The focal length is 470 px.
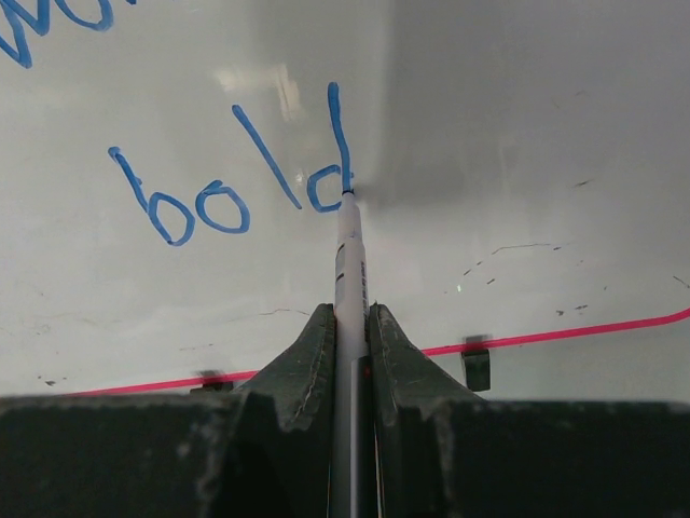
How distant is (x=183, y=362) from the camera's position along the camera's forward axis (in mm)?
266

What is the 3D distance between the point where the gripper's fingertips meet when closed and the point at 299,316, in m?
0.093

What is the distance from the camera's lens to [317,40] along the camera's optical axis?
14.2 cm

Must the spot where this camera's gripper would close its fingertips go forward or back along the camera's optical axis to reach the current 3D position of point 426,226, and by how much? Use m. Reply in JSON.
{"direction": "forward", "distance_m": 0.045}

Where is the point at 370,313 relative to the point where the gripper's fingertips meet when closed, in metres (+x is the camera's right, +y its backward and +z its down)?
(0.004, 0.016, -0.002)

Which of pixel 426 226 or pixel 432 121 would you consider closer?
pixel 432 121

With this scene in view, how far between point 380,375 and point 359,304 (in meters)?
0.039

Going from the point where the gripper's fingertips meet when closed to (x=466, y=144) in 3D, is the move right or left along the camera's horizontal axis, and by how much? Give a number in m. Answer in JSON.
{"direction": "right", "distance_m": 0.041}

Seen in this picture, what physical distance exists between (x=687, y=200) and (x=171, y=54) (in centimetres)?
20.0

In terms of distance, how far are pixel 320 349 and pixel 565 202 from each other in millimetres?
132

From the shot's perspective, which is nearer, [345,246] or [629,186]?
[345,246]

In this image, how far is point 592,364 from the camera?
0.866ft

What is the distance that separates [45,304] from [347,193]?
165 millimetres

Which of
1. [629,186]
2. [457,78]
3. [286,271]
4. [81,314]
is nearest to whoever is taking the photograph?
[457,78]

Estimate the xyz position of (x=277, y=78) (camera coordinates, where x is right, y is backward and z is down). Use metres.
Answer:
(-0.022, -0.150, -0.058)

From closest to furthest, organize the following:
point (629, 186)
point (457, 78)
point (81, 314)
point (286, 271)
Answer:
point (457, 78)
point (629, 186)
point (286, 271)
point (81, 314)

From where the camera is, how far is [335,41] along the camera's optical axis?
142mm

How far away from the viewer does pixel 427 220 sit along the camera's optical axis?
0.192 metres

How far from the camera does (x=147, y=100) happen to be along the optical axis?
0.156 meters

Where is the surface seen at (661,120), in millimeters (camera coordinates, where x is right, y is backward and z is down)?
(111, -158, -49)

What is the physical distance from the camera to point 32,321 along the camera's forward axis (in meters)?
0.241

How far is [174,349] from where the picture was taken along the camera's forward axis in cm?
25.7

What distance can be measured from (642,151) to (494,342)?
0.405ft

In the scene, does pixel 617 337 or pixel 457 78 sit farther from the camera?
pixel 617 337

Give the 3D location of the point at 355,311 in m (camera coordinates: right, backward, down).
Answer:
(0.003, -0.127, 0.014)

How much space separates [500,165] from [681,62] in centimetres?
6.3

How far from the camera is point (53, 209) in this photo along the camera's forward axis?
18.9 centimetres
